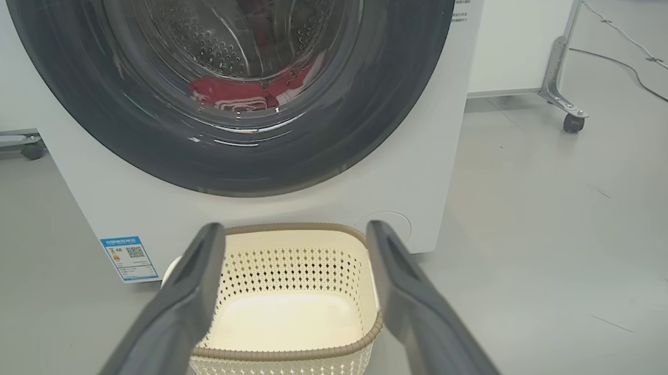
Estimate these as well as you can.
What's the depth to the surface at (141, 196)?
=> 20.8 inches.
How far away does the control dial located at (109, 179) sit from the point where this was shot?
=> Not in this picture.
Find a door and give the pixel.
=> (407, 58)
